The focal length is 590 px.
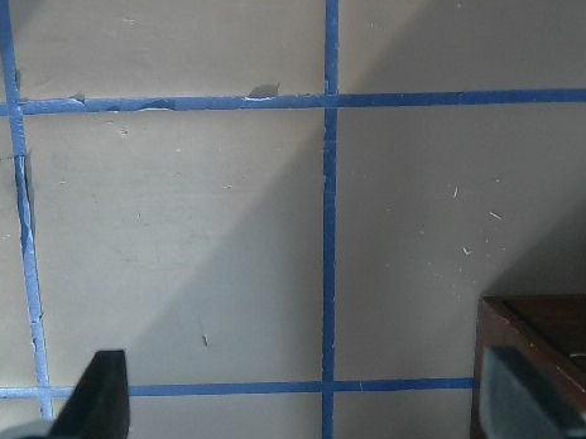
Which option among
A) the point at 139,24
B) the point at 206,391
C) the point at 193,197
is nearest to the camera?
the point at 139,24

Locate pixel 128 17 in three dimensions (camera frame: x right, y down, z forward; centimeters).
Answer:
(-12.0, -14.7, 42.1)

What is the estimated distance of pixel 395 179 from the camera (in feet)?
1.51

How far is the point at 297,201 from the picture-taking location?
0.46 meters

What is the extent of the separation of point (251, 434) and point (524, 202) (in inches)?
11.58

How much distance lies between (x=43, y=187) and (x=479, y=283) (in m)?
0.35

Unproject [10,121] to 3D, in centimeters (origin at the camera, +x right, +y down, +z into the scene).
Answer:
(-21.2, -7.4, 43.3)

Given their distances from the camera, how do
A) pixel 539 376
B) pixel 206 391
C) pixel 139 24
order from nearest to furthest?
pixel 539 376
pixel 139 24
pixel 206 391

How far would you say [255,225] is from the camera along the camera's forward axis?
0.46 m

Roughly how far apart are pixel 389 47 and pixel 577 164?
0.17 metres

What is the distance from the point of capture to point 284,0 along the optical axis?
0.42 m

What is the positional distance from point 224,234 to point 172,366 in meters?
0.12

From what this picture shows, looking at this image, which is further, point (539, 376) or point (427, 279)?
point (427, 279)

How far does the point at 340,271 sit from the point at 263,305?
68 mm

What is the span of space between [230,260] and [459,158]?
0.637ft

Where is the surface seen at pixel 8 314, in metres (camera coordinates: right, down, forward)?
(-0.230, 0.077, 0.467)

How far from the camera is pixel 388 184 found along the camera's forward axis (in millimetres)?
461

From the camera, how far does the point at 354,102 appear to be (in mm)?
445

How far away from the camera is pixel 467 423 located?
51.4 cm

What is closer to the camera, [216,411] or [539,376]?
[539,376]

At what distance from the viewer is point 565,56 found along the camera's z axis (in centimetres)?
44.6

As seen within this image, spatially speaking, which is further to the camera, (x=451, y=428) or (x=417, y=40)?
(x=451, y=428)

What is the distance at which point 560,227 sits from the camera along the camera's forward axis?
18.76 inches
